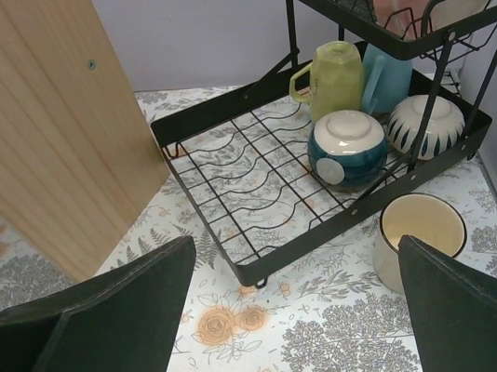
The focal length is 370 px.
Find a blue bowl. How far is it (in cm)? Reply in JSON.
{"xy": [348, 147], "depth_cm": 46.5}
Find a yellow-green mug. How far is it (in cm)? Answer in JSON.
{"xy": [336, 68], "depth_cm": 49.7}
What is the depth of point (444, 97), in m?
0.550
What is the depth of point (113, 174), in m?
0.447
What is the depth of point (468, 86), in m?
0.646
